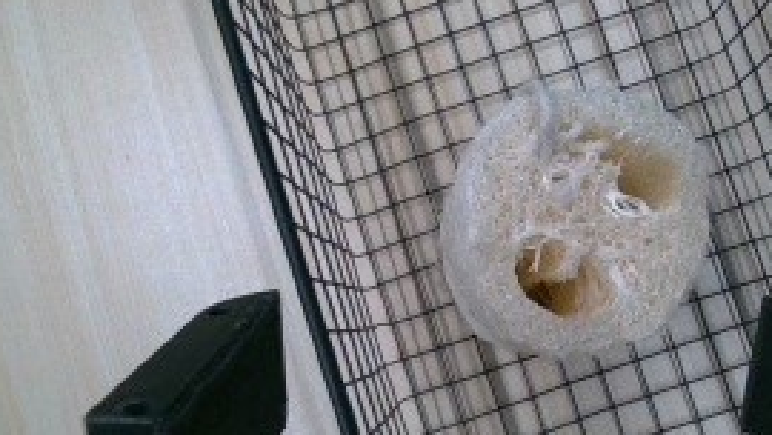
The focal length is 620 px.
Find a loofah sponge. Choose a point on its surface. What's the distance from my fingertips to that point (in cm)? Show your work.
Where the fingertips would meet: at (502, 316), depth: about 11.2 cm
Loofah sponge: at (573, 213), depth: about 13.8 cm
Forward = object depth - fingertip depth = 13.8 - 11.2 = 2.6 cm
Right of the fingertips: about 1.8 cm
Down from the fingertips: about -2.1 cm
Straight-line distance = sqrt(forward^2 + right^2 + down^2) = sqrt(2.6^2 + 1.8^2 + (-2.1)^2) = 3.8 cm
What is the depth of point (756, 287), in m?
0.22
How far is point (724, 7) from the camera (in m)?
0.22
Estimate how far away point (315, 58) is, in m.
0.23
